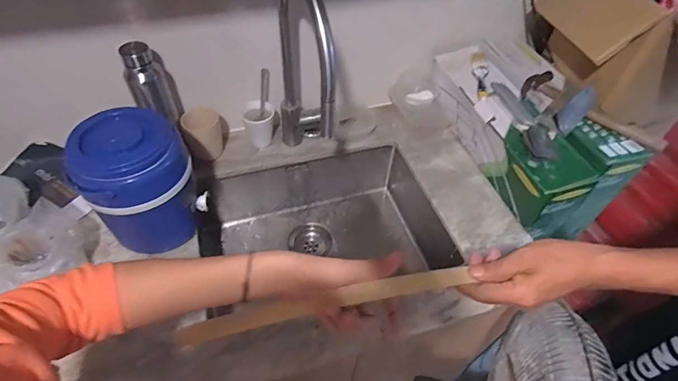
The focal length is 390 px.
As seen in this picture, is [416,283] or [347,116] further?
[347,116]

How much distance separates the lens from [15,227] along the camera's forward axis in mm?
680

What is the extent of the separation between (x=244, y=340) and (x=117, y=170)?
0.334 m

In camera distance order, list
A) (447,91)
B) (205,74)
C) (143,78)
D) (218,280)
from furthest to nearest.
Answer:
1. (447,91)
2. (205,74)
3. (143,78)
4. (218,280)

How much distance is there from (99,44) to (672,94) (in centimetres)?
120.9

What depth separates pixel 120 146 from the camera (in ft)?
1.967

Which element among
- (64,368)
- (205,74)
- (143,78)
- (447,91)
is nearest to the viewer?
(64,368)

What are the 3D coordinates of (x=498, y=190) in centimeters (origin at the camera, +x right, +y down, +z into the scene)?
(35.6, -0.1, 86.7)

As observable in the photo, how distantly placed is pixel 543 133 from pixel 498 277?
476 mm

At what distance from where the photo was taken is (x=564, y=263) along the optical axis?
38.9cm

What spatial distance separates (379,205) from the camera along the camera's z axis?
110.1 cm

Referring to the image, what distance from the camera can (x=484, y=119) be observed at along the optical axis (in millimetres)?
817

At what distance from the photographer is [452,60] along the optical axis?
934 millimetres

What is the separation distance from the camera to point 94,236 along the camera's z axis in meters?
0.756

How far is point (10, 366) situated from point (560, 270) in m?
0.481

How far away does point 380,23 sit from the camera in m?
0.881

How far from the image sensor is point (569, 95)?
781 millimetres

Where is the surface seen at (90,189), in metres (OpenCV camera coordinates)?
(-0.376, -0.002, 0.587)

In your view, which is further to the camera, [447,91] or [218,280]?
[447,91]

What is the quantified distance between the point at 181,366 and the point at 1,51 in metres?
0.659

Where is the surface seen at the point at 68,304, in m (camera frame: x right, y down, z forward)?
(-0.255, 0.107, 0.366)

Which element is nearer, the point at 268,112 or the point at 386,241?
the point at 268,112

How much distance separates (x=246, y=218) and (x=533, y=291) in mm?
790
